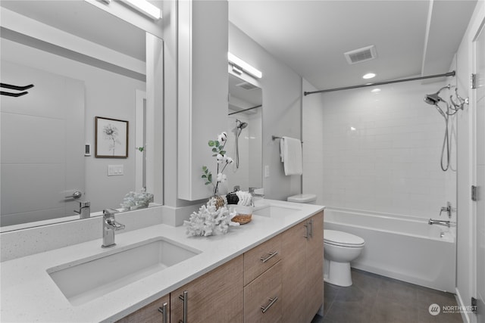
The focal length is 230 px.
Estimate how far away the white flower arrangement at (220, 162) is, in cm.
141.5
